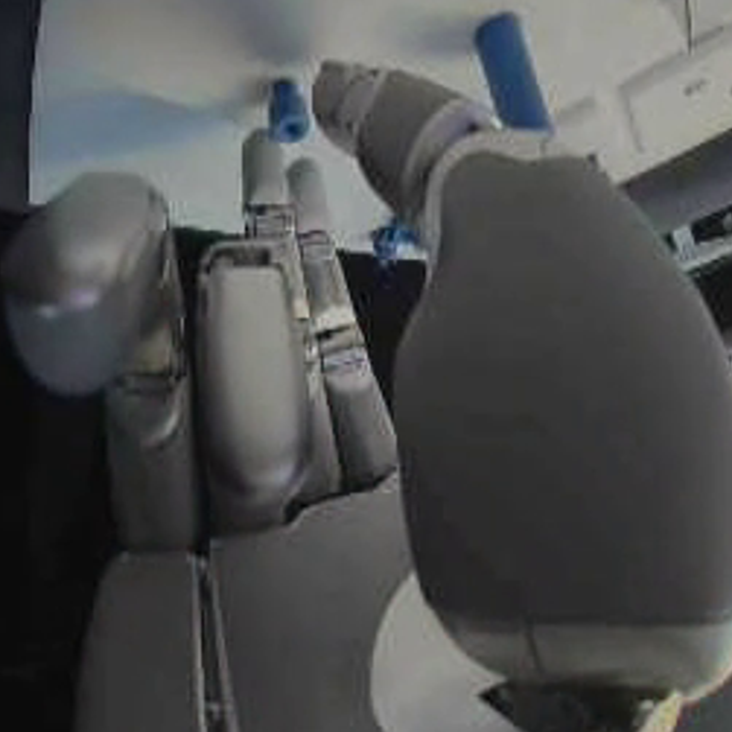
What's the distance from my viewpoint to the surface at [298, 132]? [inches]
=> Approximately 4.7 in
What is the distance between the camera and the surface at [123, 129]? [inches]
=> Approximately 4.8 in
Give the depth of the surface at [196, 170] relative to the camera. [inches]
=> Approximately 6.3 in
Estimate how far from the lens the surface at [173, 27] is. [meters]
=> Approximately 0.089 m
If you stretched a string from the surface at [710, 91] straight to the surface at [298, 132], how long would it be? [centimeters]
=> Approximately 23.4 cm
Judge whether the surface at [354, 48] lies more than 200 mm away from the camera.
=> No
